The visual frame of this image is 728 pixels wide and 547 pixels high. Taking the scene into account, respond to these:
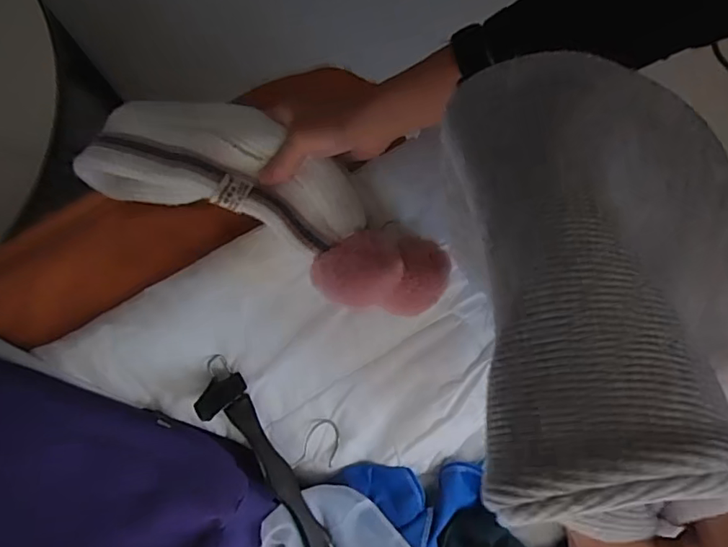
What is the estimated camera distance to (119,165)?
1.594 feet

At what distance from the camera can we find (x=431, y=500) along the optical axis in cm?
66.2

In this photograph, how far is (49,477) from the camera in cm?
47.1

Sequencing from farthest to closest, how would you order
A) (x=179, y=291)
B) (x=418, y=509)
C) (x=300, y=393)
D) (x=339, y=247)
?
(x=418, y=509), (x=300, y=393), (x=179, y=291), (x=339, y=247)

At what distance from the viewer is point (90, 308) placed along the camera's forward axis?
51.6cm

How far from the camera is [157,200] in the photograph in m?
0.500

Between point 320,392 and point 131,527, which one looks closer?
point 131,527

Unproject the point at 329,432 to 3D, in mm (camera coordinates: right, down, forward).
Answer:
(-38, 177, 594)

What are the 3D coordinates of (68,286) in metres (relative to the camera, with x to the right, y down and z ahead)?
(-0.286, 0.012, 0.515)

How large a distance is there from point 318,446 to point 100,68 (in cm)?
101.7

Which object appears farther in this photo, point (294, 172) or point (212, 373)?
point (212, 373)

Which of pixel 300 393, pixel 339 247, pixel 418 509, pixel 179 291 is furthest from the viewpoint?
pixel 418 509

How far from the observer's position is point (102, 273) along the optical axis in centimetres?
51.9

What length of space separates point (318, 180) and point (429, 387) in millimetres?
280

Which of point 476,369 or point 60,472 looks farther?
point 476,369

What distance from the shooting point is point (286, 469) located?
557 millimetres

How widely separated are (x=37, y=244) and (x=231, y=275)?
8.09 inches

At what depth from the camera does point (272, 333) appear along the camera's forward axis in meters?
0.531

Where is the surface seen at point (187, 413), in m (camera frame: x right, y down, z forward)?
(-0.175, 0.139, 0.530)

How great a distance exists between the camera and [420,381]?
604mm

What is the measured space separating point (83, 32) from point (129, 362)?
0.878 meters

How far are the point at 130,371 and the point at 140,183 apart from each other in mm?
177

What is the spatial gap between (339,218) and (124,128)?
0.745ft
